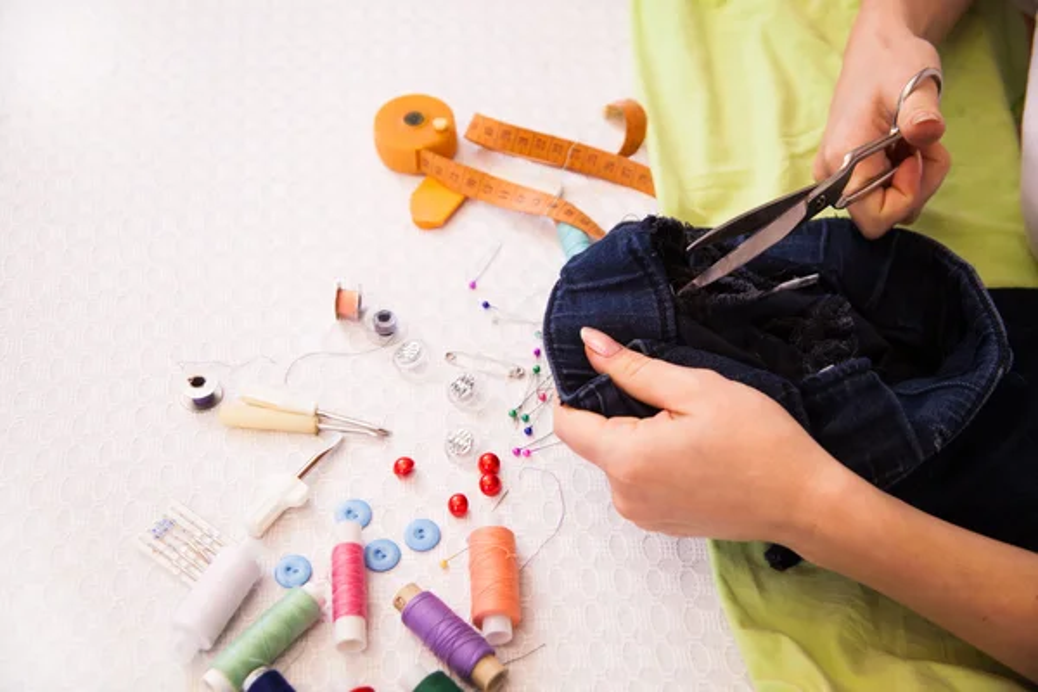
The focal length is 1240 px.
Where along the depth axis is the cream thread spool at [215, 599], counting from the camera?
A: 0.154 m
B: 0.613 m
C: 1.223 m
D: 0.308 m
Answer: B
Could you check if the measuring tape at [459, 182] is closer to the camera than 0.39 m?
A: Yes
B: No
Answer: B
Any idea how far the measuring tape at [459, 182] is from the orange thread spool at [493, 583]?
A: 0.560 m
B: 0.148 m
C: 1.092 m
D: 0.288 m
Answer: D
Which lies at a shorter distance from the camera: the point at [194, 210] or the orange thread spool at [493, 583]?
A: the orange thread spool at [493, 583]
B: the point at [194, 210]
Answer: A
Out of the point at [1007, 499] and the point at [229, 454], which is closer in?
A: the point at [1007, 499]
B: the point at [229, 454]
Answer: A
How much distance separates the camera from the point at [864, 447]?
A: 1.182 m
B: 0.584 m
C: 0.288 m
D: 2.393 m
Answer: B
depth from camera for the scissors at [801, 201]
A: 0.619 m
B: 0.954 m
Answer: A
